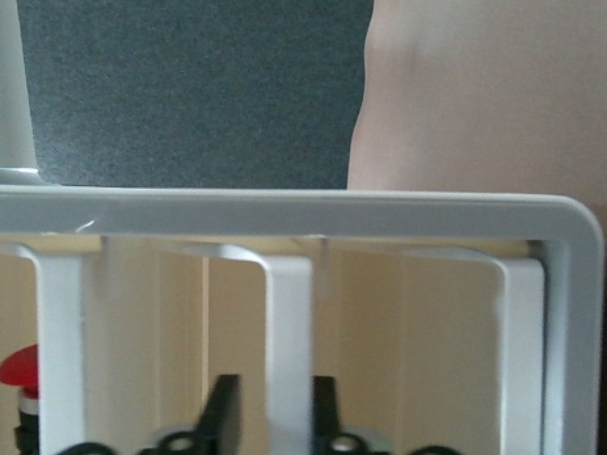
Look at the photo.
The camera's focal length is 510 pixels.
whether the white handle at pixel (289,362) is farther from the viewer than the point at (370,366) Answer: No
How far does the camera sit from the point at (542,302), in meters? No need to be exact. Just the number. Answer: 0.15
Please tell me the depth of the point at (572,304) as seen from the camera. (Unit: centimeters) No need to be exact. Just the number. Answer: 15
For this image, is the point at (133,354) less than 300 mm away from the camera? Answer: Yes
